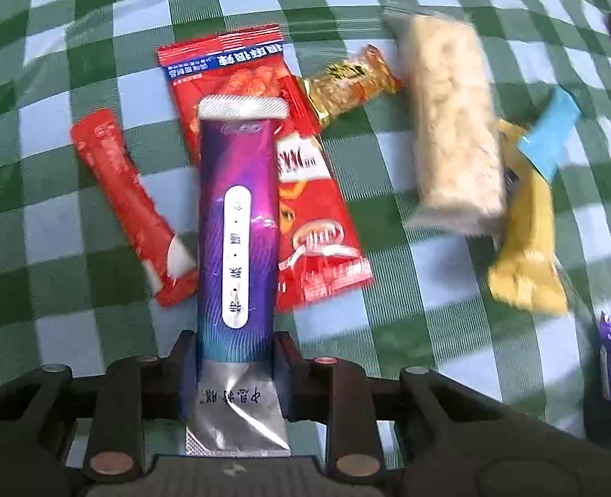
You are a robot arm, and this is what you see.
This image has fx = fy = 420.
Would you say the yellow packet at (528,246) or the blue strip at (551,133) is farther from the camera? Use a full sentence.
Given the yellow packet at (528,246) and the blue strip at (551,133), the farther one from the lens is the blue strip.

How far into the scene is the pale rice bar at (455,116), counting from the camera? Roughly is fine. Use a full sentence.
The pale rice bar at (455,116) is at a depth of 7 in.

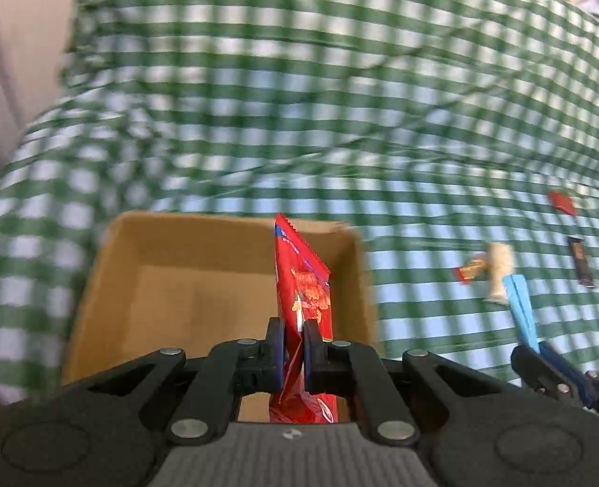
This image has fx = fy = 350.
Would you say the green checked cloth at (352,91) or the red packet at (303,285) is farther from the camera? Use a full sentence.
Given the green checked cloth at (352,91) and the red packet at (303,285), the farther one from the lens is the green checked cloth.

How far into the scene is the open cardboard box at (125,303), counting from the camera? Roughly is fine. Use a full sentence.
The open cardboard box at (125,303) is at a depth of 15 in.

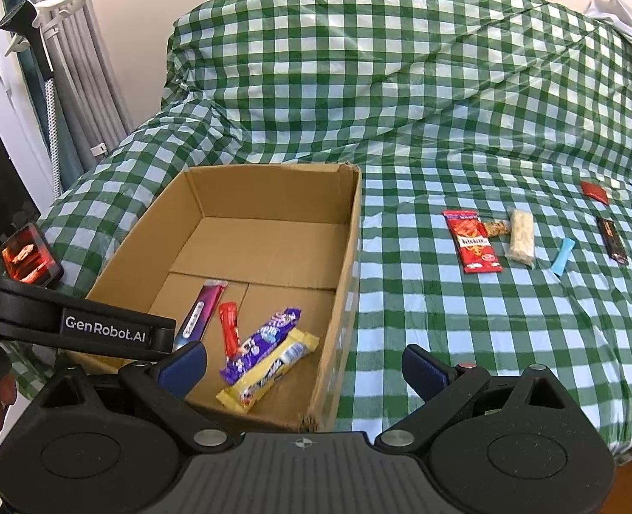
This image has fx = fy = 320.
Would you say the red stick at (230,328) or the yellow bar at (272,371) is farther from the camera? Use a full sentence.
Given the red stick at (230,328) and the yellow bar at (272,371), the farther one from the lens is the red stick.

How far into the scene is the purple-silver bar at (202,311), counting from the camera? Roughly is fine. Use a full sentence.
The purple-silver bar at (202,311) is at a depth of 15 in.

